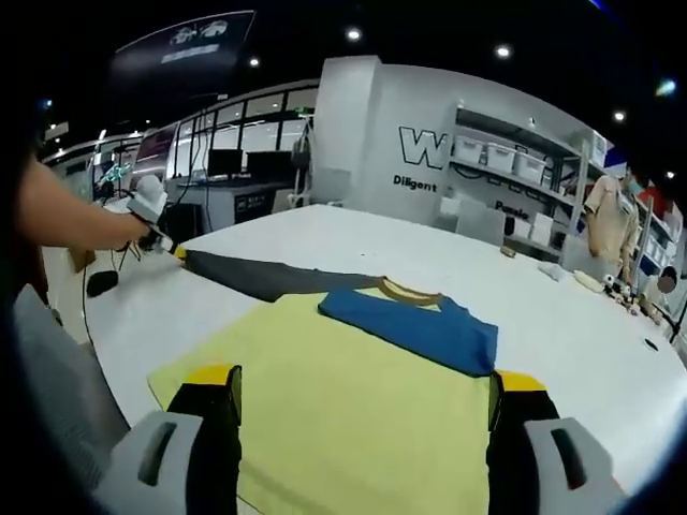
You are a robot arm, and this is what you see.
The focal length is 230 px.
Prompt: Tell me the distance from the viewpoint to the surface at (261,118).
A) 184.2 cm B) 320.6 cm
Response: B)

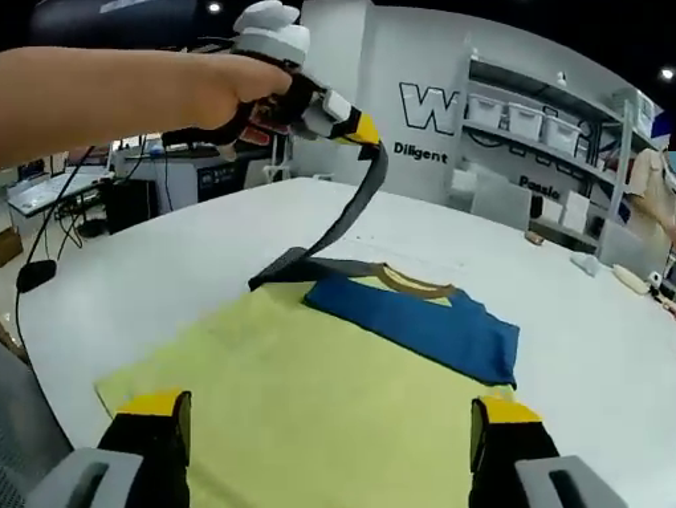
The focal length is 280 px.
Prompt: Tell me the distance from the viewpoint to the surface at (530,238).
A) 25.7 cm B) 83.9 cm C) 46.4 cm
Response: B)

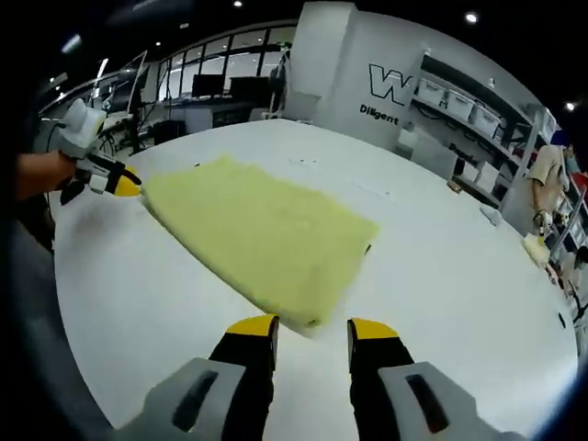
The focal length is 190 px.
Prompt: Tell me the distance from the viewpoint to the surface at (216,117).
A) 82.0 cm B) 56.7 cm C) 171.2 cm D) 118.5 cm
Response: C)

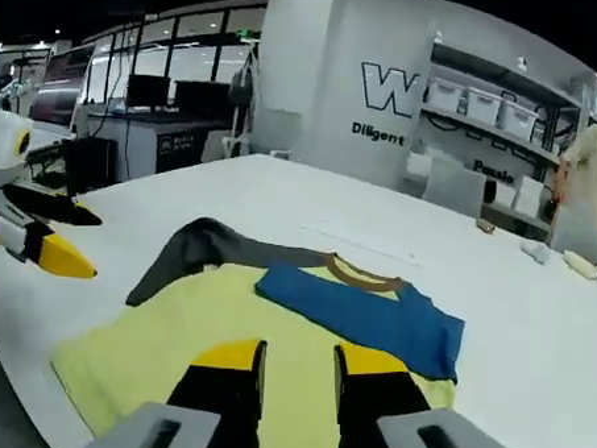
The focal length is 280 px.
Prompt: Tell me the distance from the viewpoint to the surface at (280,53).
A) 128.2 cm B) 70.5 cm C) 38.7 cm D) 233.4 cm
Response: D)

